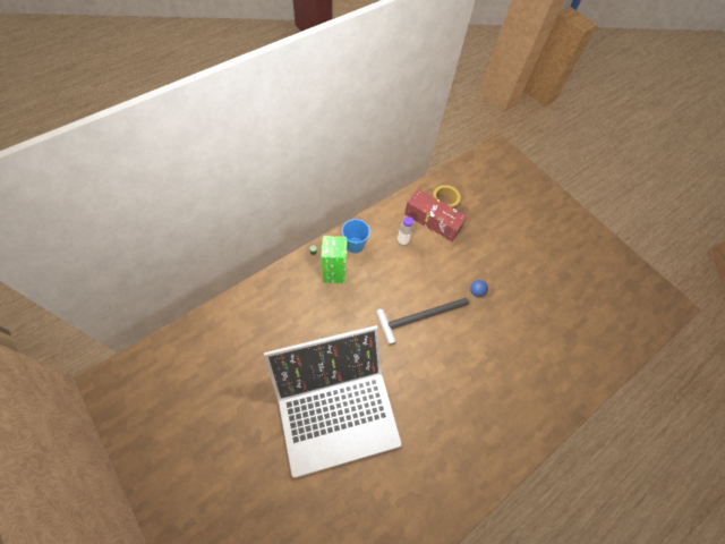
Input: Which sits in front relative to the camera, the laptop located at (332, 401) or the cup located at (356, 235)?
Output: The nearer to the camera, of the laptop located at (332, 401) and the cup located at (356, 235), is the laptop.
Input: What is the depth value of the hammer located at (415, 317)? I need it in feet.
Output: The camera is separated from the hammer located at (415, 317) by 4.3 ft.
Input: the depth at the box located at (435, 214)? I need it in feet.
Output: Measured from the camera, the box located at (435, 214) is 4.7 ft away.
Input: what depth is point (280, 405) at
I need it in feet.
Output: Point (280, 405) has a depth from the camera of 3.9 ft.
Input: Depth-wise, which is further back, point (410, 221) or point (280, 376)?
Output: Of the pair point (410, 221) and point (280, 376), the one farther out is point (410, 221).
